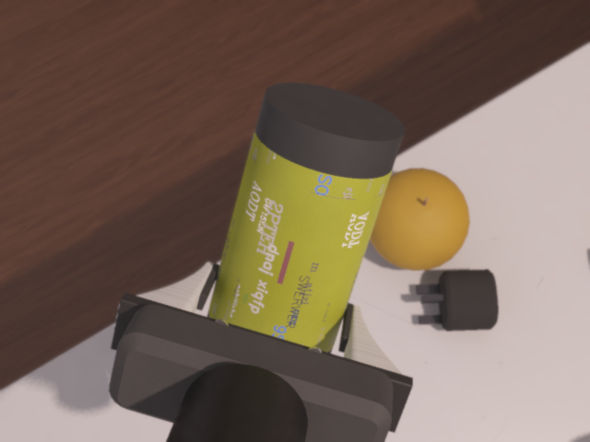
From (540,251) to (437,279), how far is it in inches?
3.11

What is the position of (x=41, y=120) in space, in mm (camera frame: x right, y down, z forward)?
(-382, -152, 1393)

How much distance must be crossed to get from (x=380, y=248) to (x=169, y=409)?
0.345 m

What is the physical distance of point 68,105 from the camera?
140.1 cm

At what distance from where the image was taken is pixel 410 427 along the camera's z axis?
0.635m

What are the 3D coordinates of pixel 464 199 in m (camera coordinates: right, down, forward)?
(0.116, -0.015, 0.633)

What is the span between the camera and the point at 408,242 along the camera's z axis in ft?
2.019

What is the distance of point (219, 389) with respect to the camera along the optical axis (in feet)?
0.916

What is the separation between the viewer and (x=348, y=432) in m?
0.300

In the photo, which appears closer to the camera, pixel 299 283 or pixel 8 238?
pixel 299 283

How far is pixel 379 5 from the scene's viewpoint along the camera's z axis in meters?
1.458

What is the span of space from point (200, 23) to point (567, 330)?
3.088ft

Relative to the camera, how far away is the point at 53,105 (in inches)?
55.13

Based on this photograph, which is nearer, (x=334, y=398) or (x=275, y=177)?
(x=334, y=398)

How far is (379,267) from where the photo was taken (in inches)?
26.35

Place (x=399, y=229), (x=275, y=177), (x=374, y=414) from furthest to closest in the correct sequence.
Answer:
(x=399, y=229) > (x=275, y=177) > (x=374, y=414)

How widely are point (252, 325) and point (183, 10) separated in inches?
45.86
